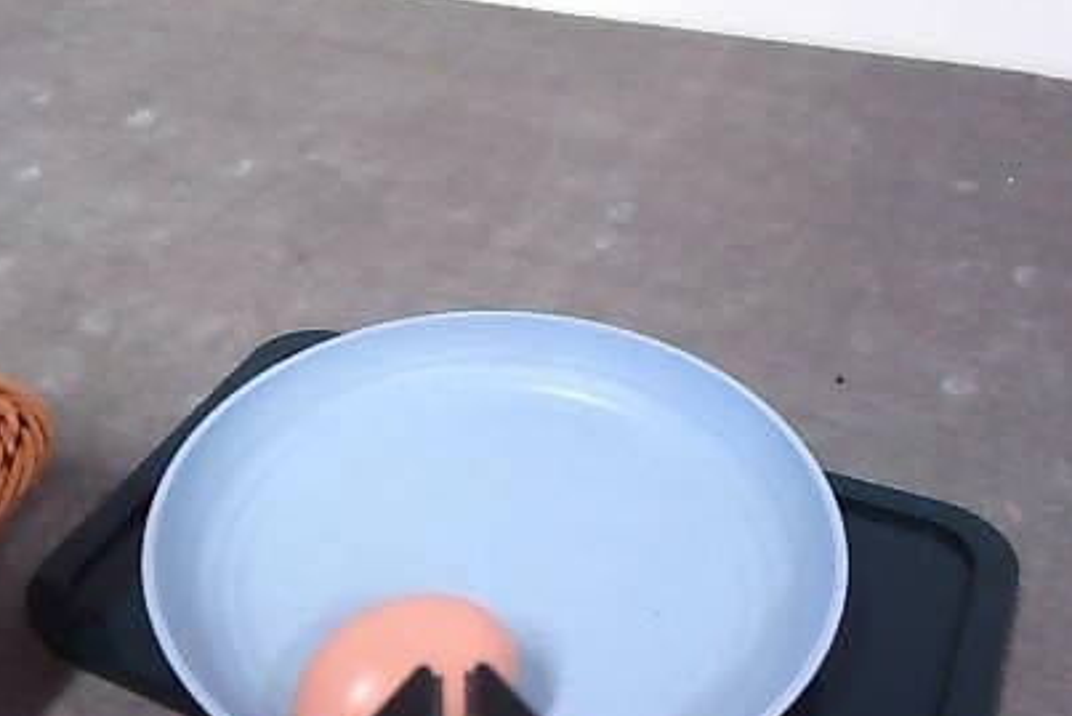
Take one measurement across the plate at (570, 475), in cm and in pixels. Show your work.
Actual size ≈ 19.4 cm
Edges: (146, 527), (844, 574)
Apparent size = √((844 - 146)² + (574 - 527)²) = 700 px
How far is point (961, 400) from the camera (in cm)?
42.9
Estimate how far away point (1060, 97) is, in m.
0.602
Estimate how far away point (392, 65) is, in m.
0.658
